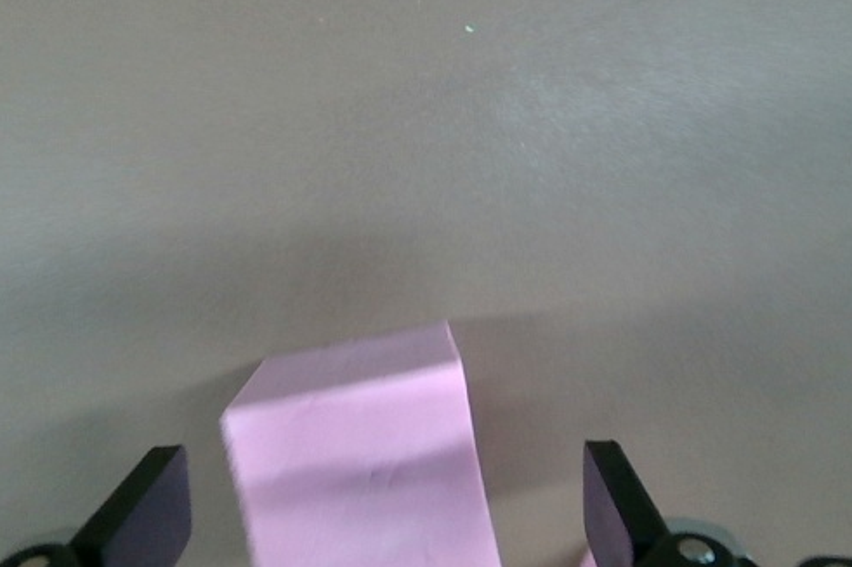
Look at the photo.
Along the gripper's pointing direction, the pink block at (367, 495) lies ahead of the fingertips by 0.3 in.
